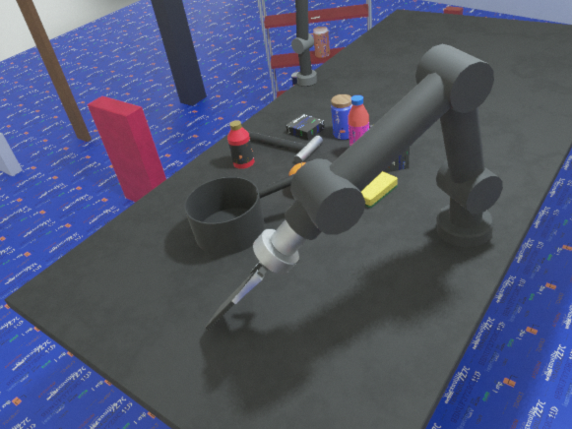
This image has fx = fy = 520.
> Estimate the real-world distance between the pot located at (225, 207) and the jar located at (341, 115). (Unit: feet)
Approx. 1.3 feet.
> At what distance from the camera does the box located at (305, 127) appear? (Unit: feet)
Approx. 4.9 feet.
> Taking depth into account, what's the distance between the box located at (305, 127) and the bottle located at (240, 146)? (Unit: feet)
Approx. 0.7 feet.
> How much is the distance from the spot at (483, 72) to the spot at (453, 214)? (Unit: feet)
Approx. 1.1 feet.
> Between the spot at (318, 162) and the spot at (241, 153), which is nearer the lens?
The spot at (318, 162).
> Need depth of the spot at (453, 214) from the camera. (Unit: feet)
Approx. 3.5 feet.
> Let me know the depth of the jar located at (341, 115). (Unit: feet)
Approx. 4.6 feet.
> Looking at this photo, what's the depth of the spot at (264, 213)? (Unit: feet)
Approx. 4.1 feet.
